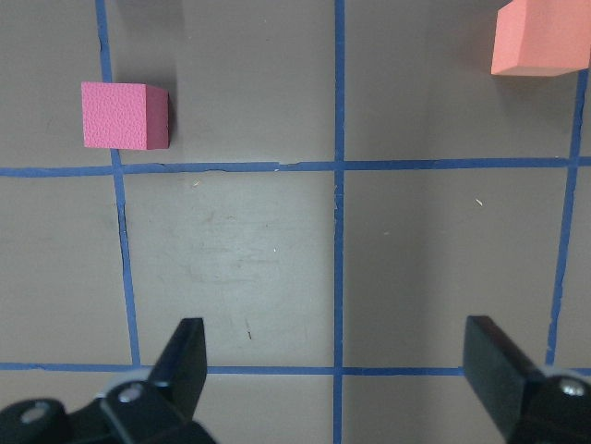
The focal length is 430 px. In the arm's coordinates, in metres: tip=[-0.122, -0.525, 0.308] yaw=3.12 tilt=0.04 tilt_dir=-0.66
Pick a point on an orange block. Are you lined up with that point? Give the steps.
Orange block: pixel (542, 39)
Spot straight below the gripper: (328, 203)
Gap right in the picture ≈ 0.182 m
Gap up in the picture ≈ 0.149 m
Picture right, in the arm's axes = (cos(yaw), sin(yaw)) = (cos(3.12), sin(3.12)) = (-1.000, 0.022)
Picture up, in the arm's axes = (-sin(yaw), cos(yaw)) = (-0.022, -1.000)
Move = gap right * picture right + gap up * picture up = 0.182 * (-1.000, 0.022) + 0.149 * (-0.022, -1.000) = (-0.185, -0.145) m
New position = tip + move = (-0.122, -0.525) + (-0.185, -0.145) = (-0.307, -0.670) m
Length of the move = sqrt((-0.185)^2 + (-0.145)^2) = 0.235 m
Lined up (within 0.02 m)? 0.235 >= 0.02, so no
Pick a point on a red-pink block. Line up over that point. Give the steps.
Red-pink block: pixel (124, 115)
Spot straight below the gripper: (328, 203)
Gap right in the picture ≈ -0.187 m
Gap up in the picture ≈ 0.092 m
Picture right, in the arm's axes = (cos(yaw), sin(yaw)) = (cos(3.12), sin(3.12)) = (-1.000, 0.022)
Picture up, in the arm's axes = (-sin(yaw), cos(yaw)) = (-0.022, -1.000)
Move = gap right * picture right + gap up * picture up = -0.187 * (-1.000, 0.022) + 0.092 * (-0.022, -1.000) = (0.185, -0.096) m
New position = tip + move = (-0.122, -0.525) + (0.185, -0.096) = (0.063, -0.621) m
Length of the move = sqrt(0.185^2 + (-0.096)^2) = 0.208 m
Lined up to begin with (within 0.02 m)? 0.208 >= 0.02, so no
